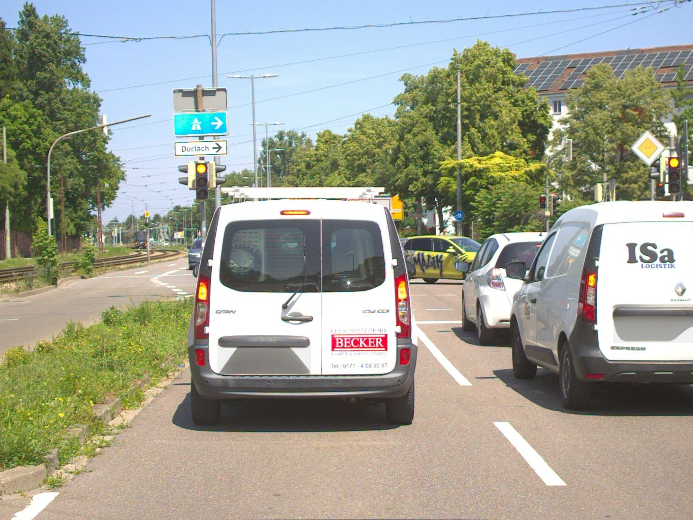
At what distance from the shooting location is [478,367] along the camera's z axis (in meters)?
16.8

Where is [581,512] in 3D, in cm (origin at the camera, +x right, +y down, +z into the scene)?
(128, 136, 804)

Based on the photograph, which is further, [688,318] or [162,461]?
[688,318]

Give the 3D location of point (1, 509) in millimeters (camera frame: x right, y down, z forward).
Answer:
(-2008, 1444, 8677)

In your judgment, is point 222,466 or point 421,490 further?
point 222,466

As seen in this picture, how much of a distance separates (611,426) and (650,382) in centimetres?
56

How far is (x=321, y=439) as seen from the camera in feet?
35.9

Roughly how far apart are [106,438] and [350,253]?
225cm

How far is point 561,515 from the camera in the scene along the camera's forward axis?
26.5 ft

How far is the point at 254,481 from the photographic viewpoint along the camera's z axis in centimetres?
915

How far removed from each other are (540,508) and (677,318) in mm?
4286

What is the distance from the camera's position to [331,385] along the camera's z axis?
11054 mm

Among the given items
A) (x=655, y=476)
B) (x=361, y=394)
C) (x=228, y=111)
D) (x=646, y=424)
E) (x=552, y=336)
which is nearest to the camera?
(x=655, y=476)

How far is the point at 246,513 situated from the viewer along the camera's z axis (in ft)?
26.5

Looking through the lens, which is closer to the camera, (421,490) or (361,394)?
(421,490)

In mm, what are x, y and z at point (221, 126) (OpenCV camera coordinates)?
(-2758, -2932, 32942)

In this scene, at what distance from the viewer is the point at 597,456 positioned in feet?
33.4

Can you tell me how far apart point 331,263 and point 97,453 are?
2243 millimetres

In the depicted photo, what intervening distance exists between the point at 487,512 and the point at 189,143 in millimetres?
25443

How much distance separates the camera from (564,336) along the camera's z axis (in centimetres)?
1328

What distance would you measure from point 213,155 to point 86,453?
75.9 ft

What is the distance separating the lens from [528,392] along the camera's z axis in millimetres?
14293

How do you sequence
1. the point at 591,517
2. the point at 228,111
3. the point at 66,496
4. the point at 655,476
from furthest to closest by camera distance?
the point at 228,111 → the point at 655,476 → the point at 66,496 → the point at 591,517
